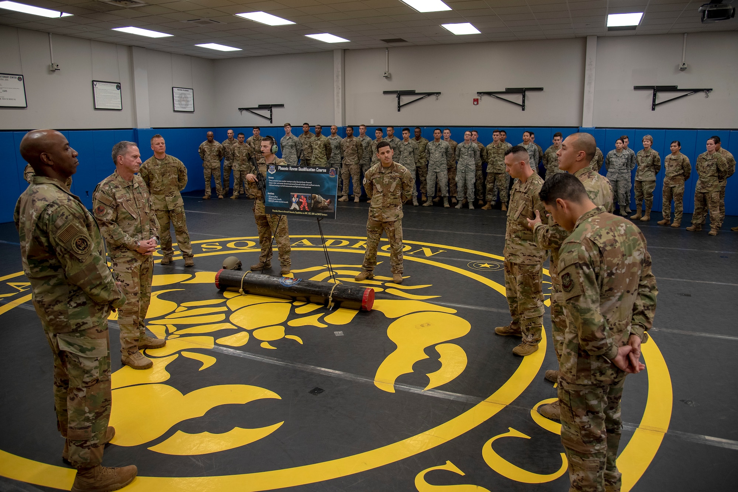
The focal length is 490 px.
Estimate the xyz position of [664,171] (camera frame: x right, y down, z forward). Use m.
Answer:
(7.80, -1.96, 13.03)

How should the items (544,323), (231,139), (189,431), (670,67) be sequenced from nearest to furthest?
(189,431) < (544,323) < (670,67) < (231,139)

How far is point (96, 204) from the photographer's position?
4.21m

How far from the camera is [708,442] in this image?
3322 mm

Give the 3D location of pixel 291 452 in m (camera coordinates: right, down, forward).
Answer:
(-0.51, 1.35, 3.23)

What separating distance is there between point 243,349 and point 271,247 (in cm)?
298

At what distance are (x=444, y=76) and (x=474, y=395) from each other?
12925 millimetres

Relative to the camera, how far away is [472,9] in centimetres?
1032

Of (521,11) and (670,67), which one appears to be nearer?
(521,11)

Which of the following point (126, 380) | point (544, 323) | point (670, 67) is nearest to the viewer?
point (126, 380)

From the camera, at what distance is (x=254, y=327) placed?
210 inches

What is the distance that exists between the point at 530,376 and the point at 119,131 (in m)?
14.0

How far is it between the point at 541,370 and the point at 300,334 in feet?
7.83

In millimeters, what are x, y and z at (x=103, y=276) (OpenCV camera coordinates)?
(-1452, 165, 2695)

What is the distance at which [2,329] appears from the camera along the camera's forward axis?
5.22m

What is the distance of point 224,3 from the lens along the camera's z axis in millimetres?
9891

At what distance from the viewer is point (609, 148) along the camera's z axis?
44.1ft

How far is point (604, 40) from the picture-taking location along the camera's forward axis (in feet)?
43.8

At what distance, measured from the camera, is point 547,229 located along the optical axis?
3.46m

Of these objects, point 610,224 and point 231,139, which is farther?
point 231,139

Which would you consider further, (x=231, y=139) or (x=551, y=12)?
(x=231, y=139)

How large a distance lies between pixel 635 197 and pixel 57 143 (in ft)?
41.3

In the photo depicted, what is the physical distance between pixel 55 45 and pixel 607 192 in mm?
14573
